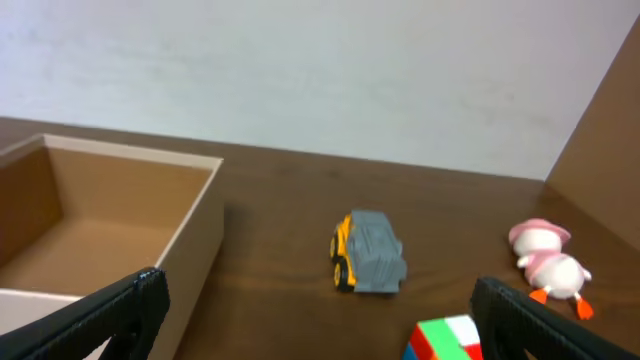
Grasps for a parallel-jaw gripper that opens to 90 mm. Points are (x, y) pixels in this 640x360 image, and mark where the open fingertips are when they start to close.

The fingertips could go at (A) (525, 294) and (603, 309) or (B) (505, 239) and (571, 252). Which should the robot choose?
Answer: B

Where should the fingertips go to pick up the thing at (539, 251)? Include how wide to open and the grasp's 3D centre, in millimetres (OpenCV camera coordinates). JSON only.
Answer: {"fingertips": [[503, 239], [573, 253]], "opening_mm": 87, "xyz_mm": [278, 85, 403]}

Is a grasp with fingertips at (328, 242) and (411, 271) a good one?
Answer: Yes

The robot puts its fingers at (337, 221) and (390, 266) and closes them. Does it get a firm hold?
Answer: No

